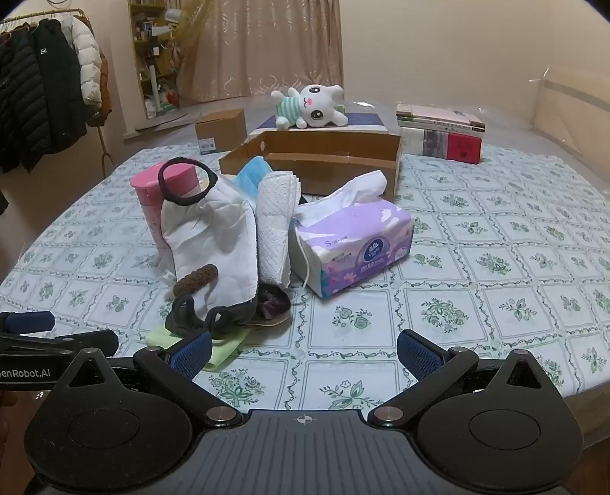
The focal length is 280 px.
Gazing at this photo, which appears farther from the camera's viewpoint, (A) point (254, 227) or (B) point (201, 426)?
(A) point (254, 227)

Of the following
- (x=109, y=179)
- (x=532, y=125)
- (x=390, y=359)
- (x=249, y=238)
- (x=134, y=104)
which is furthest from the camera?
(x=134, y=104)

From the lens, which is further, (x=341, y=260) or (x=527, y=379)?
(x=341, y=260)

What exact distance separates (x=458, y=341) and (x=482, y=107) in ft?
5.374

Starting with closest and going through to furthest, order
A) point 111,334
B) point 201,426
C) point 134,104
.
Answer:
point 201,426, point 111,334, point 134,104

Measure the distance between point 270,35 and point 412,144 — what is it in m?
1.857

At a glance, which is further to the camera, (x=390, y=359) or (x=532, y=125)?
(x=532, y=125)

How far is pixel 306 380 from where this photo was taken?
0.236m

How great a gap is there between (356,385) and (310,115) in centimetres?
63.3

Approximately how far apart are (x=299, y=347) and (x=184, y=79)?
2.543 metres

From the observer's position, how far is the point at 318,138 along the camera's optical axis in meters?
0.635

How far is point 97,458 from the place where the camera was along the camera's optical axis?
3.3cm

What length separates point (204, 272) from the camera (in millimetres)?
271

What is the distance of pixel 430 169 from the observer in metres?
0.564

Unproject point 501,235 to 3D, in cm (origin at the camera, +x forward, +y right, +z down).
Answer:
(37.2, 31.1, -4.4)

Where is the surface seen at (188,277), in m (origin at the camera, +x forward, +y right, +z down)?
(0.275, -0.119, 0.015)

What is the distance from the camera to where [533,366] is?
0.203 ft

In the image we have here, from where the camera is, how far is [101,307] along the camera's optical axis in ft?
1.039

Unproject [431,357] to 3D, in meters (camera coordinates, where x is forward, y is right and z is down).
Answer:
(0.097, 0.048, 0.036)

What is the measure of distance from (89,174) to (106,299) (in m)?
1.566

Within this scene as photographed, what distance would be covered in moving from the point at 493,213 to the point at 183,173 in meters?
0.486

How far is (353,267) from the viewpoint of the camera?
29.6 centimetres

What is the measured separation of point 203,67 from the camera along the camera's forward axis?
1856mm
